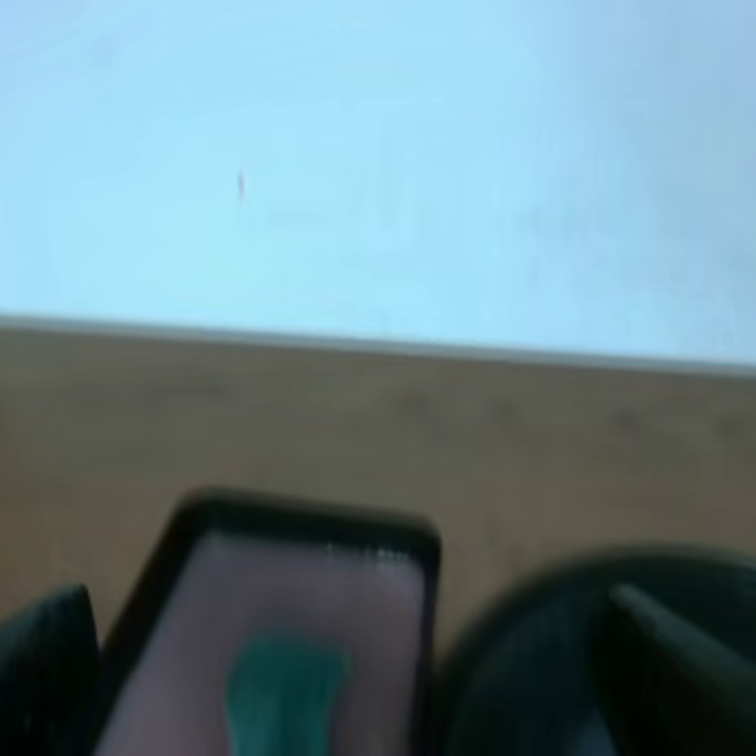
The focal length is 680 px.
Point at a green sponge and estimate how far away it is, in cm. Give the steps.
Location: (290, 670)
Edges: (227, 695), (337, 695)
Span in pixels = 337 − 227 = 110 px
Physical span ≈ 6.1 cm
Depth = focal length × physical span / span in pixels = 680 × 6.1 / 110 = 37.7 cm
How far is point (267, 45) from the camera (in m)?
0.56
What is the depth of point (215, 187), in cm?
64.2
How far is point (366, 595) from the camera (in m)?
0.47
